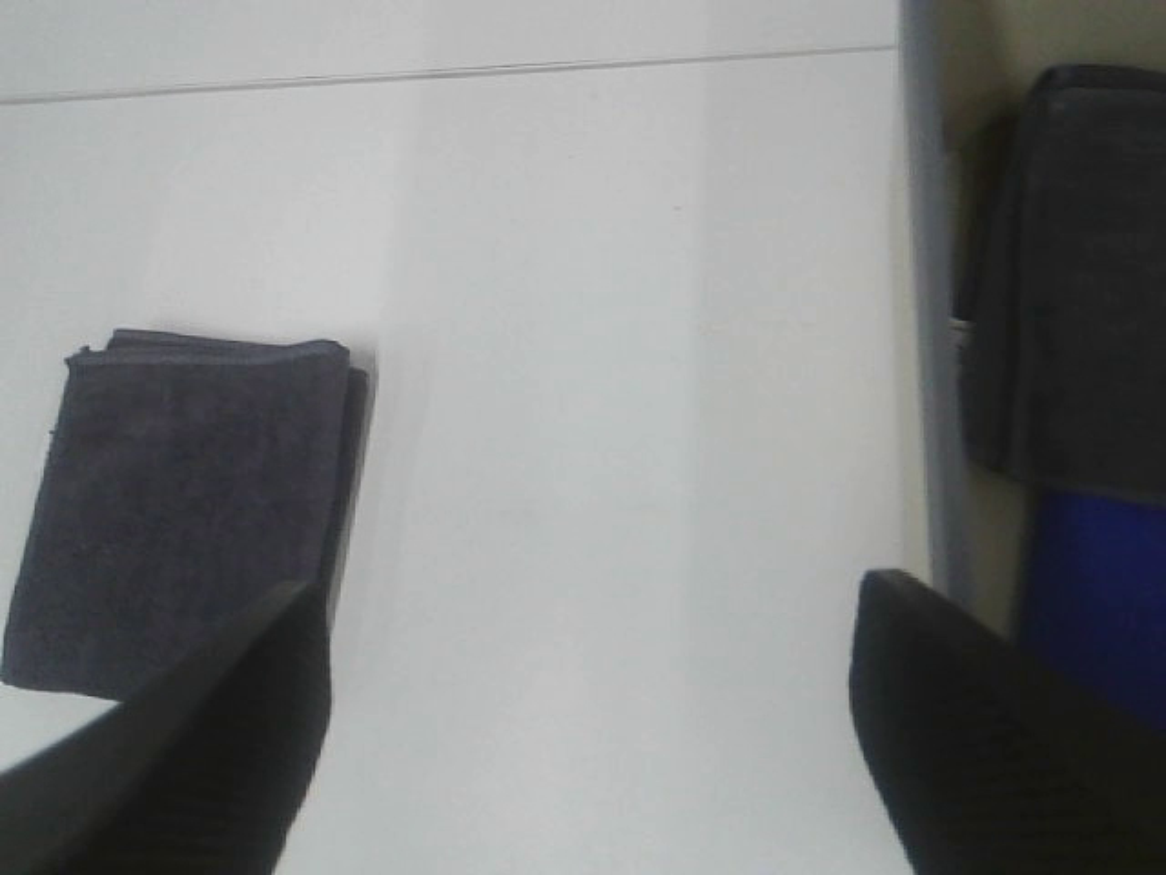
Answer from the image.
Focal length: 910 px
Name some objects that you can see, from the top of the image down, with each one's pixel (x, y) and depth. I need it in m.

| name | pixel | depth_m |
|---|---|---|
| dark gray folded cloth | [1064, 378] | 0.355 |
| dark gray folded cloth | [186, 480] | 0.438 |
| blue folded cloth | [1094, 609] | 0.343 |

